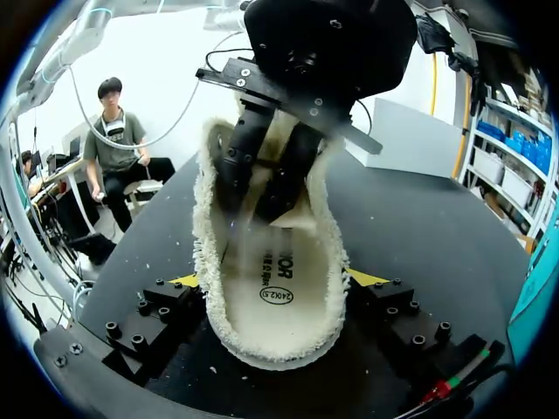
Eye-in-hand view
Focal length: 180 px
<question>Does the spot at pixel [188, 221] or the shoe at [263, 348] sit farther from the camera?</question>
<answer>the spot at pixel [188, 221]</answer>
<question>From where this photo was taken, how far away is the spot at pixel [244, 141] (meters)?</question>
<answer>0.110 meters</answer>
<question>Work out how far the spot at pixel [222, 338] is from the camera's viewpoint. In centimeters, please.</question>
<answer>6.1 centimeters</answer>
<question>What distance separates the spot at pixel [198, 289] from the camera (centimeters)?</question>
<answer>8.0 centimeters</answer>
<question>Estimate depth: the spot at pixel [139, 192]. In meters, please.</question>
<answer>1.536 meters</answer>
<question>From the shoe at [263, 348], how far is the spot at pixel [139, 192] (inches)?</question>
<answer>83.1 inches</answer>
